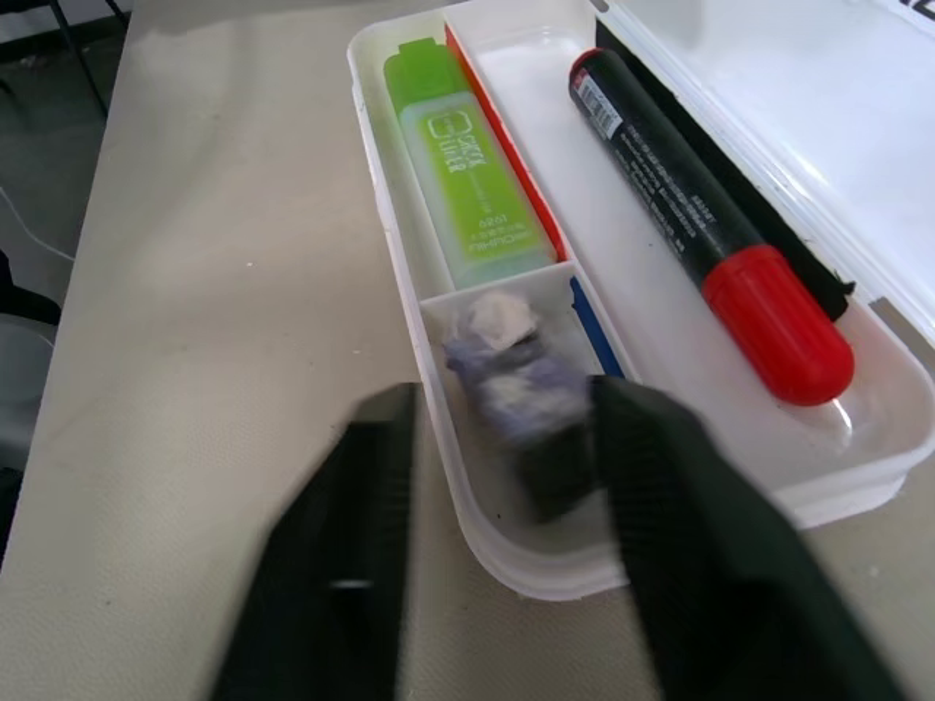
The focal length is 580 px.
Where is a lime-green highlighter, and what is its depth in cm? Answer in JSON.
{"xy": [488, 227], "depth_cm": 15.2}
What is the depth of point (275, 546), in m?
0.067
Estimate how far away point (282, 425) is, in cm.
14.3
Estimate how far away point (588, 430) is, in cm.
11.0
